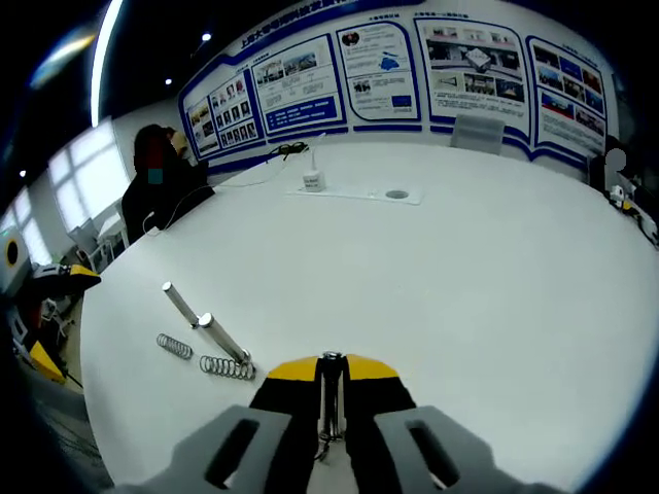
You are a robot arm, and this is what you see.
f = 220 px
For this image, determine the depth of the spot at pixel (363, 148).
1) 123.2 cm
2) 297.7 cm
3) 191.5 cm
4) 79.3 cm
4
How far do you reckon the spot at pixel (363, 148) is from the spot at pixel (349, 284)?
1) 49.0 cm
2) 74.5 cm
2
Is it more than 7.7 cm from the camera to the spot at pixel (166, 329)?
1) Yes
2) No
1
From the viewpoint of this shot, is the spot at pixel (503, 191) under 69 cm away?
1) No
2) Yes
2
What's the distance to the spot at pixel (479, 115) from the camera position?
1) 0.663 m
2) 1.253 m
2
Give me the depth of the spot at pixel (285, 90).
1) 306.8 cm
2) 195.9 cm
2
